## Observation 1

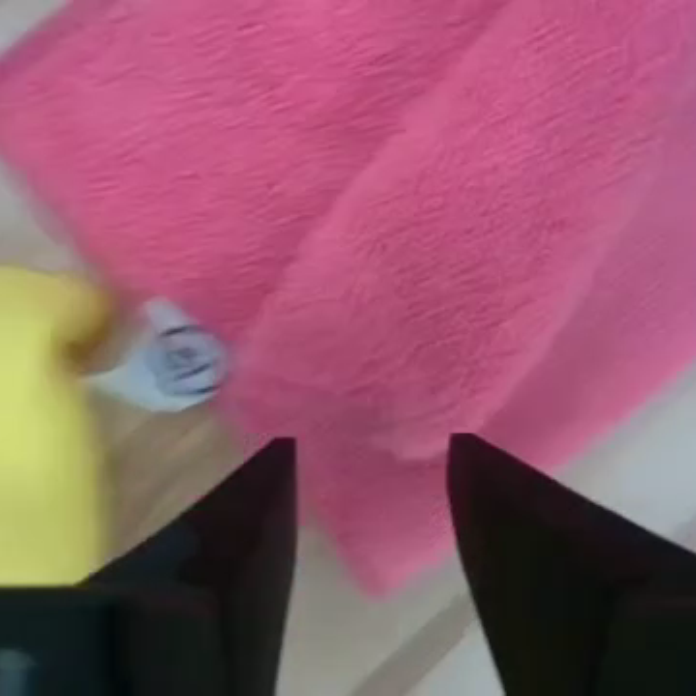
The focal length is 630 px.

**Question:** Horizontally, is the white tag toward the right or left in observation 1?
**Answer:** Left

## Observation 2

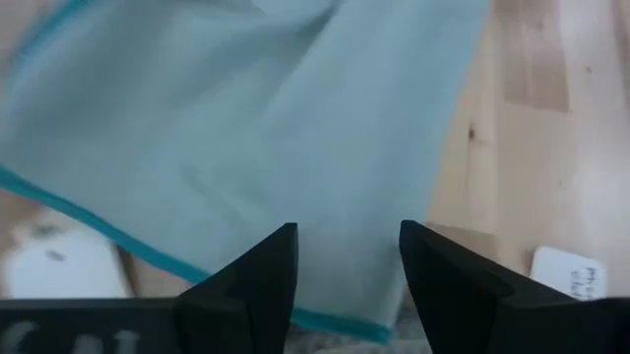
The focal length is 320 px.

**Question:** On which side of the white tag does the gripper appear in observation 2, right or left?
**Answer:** Left

